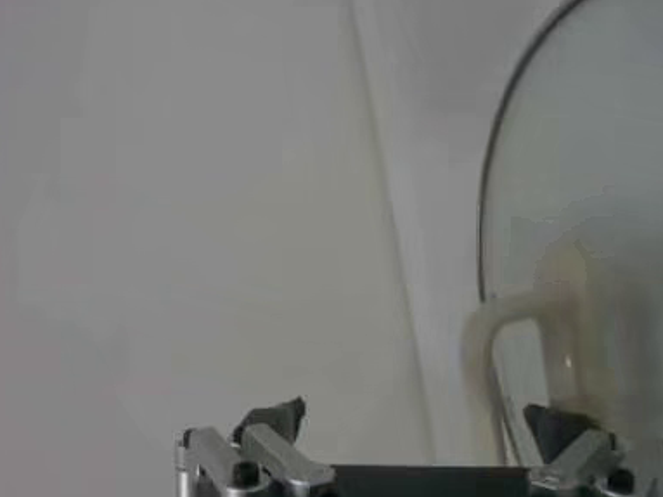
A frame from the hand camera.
<question>Point (473, 215) is how far from the camera? A rough figure will do.</question>
<answer>36 cm</answer>
<question>Could you estimate how far point (660, 2) is from the camera? A rough figure will do.</question>
<answer>18 cm</answer>
<question>what is distance of point (274, 200) to the camera
A rough figure will do.</question>
<answer>55 cm</answer>
